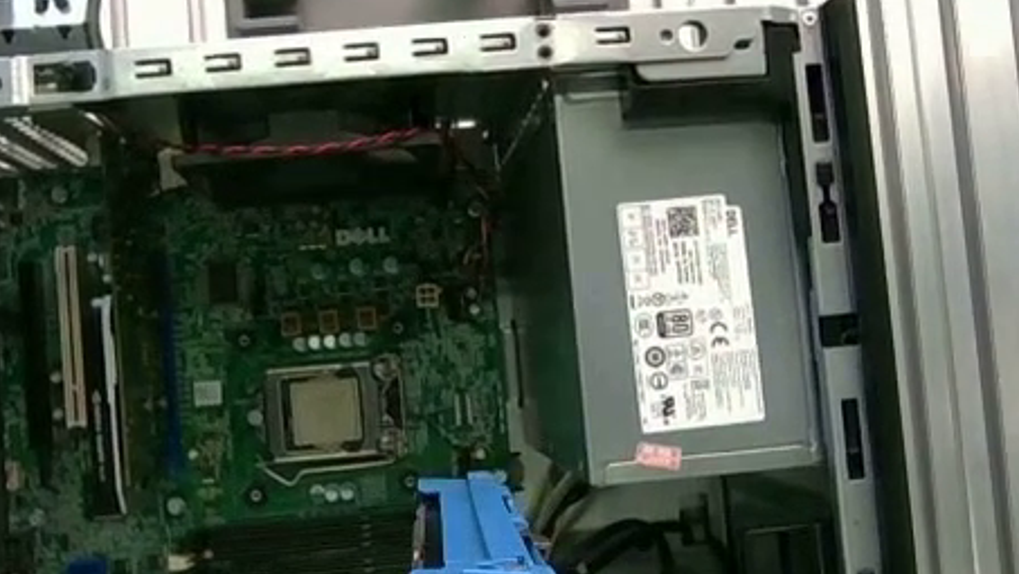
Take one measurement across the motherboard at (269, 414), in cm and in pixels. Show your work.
Actual size ~ 24.0 cm
Opposite edges: (5, 429), (504, 402)
Apparent size = sqrt((504 - 5)**2 + (429 - 402)**2) = 500 px
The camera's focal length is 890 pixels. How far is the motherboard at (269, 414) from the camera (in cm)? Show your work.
Depth = focal length * actual size / apparent size = 890 * 24.0 / 500 = 42.7 cm
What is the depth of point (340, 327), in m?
0.43
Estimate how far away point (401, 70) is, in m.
0.28
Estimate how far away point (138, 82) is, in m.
0.28
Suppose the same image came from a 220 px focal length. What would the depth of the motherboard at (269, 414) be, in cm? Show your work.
Depth = focal length * actual size / apparent size = 220 * 24.0 / 500 = 10.6 cm
